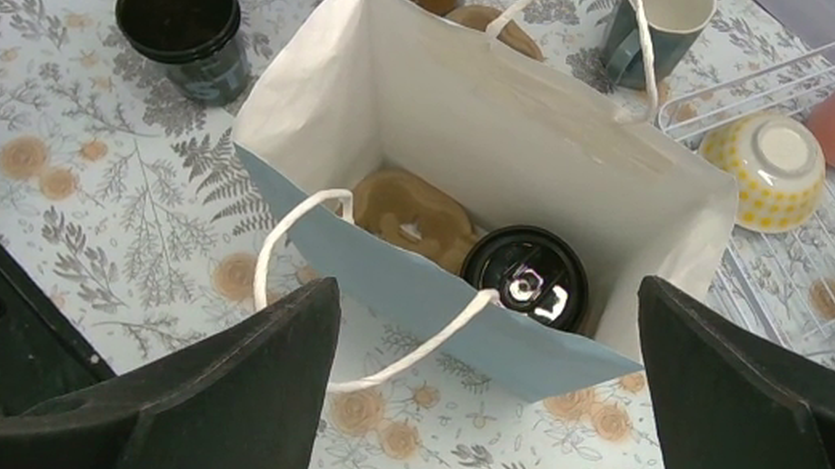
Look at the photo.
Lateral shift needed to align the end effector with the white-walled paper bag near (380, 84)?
7.0 cm left.

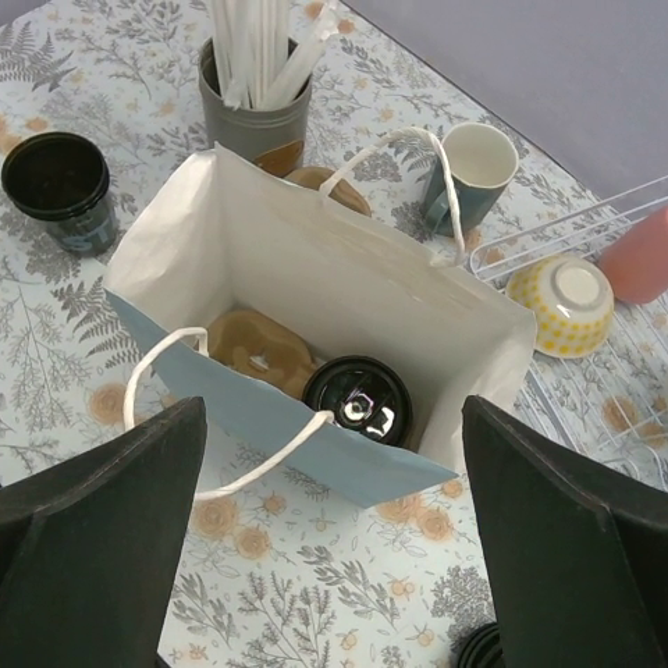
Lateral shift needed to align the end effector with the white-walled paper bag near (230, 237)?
7.8 cm left.

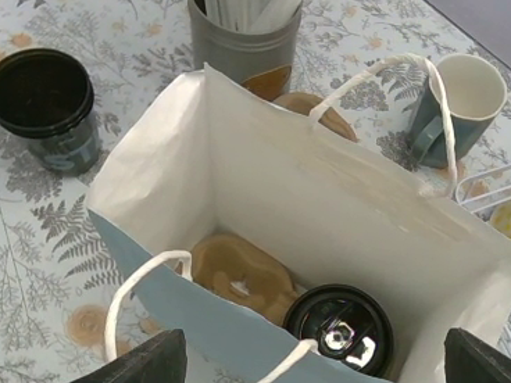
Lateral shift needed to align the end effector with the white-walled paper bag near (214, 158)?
7.5 cm left.

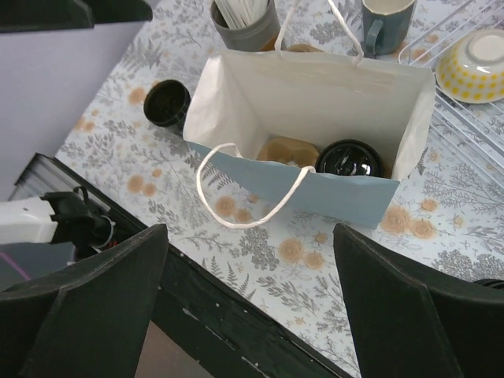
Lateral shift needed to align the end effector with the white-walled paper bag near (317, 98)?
7.8 cm right.

